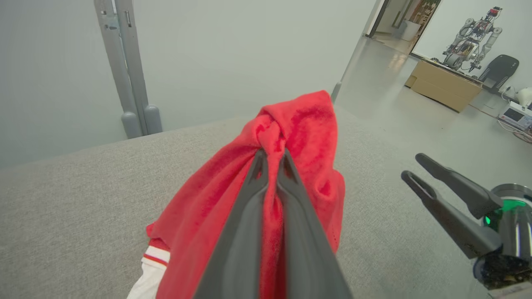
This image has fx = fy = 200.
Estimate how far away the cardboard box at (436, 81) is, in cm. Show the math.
True size ≈ 62.3 cm
Endpoints: (413, 71), (472, 98)
Apparent size = sqrt((472 - 413)^2 + (98 - 71)^2) = 65 px
Distance = focal length * true size / apparent size = 200 * 62.3 / 65 = 191.7 cm
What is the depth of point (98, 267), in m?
0.195
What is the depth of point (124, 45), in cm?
48.9
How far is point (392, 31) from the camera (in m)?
4.076
